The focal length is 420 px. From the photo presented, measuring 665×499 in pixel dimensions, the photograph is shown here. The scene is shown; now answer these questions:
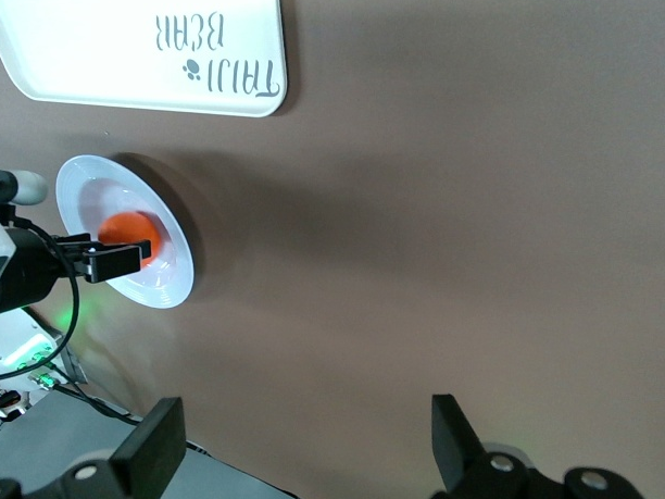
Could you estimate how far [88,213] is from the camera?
0.558m

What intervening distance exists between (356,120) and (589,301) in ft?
0.821

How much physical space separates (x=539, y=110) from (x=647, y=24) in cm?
7.3

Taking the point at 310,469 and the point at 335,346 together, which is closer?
the point at 335,346

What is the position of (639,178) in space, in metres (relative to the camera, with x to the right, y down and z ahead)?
(0.216, -0.050, 0.291)

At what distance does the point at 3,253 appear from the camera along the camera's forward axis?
34.8cm

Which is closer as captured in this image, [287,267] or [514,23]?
[514,23]

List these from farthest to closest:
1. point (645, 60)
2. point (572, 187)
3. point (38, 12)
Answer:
1. point (38, 12)
2. point (572, 187)
3. point (645, 60)

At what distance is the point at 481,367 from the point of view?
0.437 metres

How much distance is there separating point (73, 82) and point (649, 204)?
574mm

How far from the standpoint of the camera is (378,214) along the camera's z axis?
15.61 inches

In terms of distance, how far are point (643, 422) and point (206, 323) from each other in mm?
527

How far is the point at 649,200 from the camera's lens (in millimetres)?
295

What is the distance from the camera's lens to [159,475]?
5.04 inches

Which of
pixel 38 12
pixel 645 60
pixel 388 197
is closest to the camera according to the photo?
pixel 645 60

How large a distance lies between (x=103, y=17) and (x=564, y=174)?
1.469 ft

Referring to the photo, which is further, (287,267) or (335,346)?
(335,346)

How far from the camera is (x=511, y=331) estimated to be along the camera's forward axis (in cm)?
39.9

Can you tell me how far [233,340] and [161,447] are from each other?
19.29 inches

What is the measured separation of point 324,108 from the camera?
365 millimetres

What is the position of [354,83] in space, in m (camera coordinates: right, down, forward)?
(0.018, -0.136, 0.343)

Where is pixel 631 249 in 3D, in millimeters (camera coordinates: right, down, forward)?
(229, 0, 316)

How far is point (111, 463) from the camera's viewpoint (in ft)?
0.365
